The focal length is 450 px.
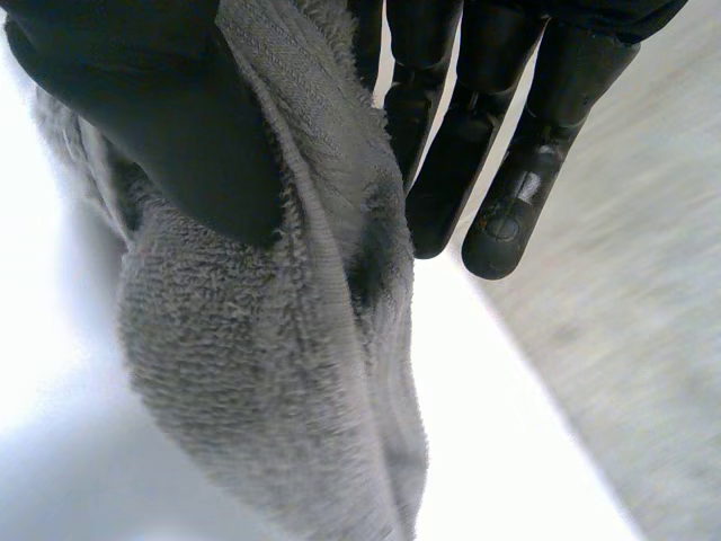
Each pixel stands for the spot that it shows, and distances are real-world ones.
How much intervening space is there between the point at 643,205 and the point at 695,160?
2.71 inches

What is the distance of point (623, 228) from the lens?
1.762 feet

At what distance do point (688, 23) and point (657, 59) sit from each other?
1.74 inches

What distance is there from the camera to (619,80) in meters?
0.54

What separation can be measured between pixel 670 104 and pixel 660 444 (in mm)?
398

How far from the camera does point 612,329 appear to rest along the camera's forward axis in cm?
54.2

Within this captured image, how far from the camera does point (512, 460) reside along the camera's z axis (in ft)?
1.59

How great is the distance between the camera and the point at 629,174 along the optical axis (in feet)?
1.75

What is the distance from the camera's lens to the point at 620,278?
53.8cm

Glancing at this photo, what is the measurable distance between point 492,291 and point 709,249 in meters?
0.25

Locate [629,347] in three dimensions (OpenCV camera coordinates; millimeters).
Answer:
(330, 98, 532)

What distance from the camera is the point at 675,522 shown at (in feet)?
1.67

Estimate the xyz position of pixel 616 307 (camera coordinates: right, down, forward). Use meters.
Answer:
(0.319, 0.049, 0.540)

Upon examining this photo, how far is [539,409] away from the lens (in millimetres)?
588

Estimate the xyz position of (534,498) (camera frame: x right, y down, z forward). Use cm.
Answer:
(19.2, 24.9, 47.3)

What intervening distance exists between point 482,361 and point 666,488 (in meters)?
0.25

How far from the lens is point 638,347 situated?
527 mm

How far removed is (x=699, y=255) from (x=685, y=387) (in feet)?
0.50
